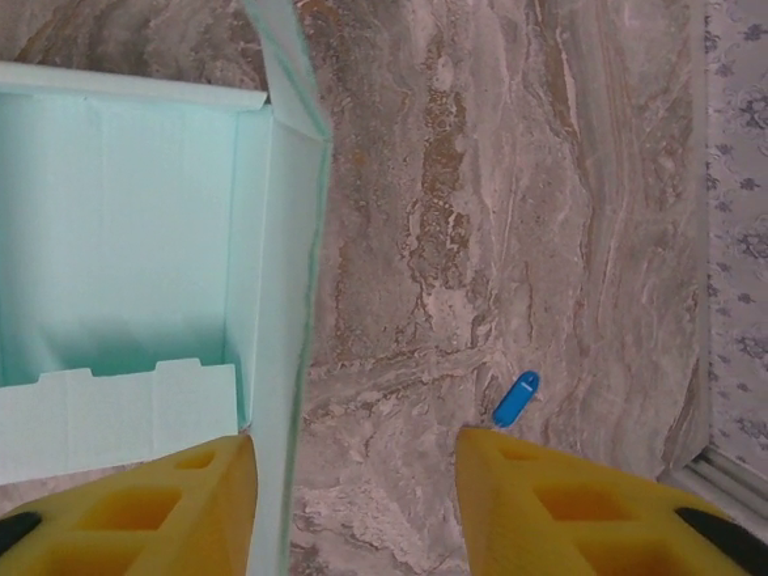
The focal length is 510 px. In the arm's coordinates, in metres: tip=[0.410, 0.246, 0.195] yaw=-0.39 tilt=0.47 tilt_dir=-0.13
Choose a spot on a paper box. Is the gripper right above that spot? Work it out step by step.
Paper box: pixel (127, 221)
Going straight down, the gripper lands at: (189, 235)
Offset right in the picture ≈ -0.027 m
Offset up in the picture ≈ 0.010 m
Picture right, in the arm's axes = (cos(yaw), sin(yaw)) = (cos(-0.39), sin(-0.39)) = (0.925, -0.380)
Picture up, in the arm's axes = (-sin(yaw), cos(yaw)) = (0.380, 0.925)
Move = offset right × picture right + offset up × picture up = -0.027 × (0.925, -0.380) + 0.010 × (0.380, 0.925) = (-0.021, 0.020) m
New position = tip + move = (0.410, 0.246) + (-0.021, 0.020) = (0.389, 0.266) m
Length of the move = √((-0.021)² + 0.020²) = 0.029 m
Lined up (within 0.02 m)? 0.029 ≥ 0.02, so no
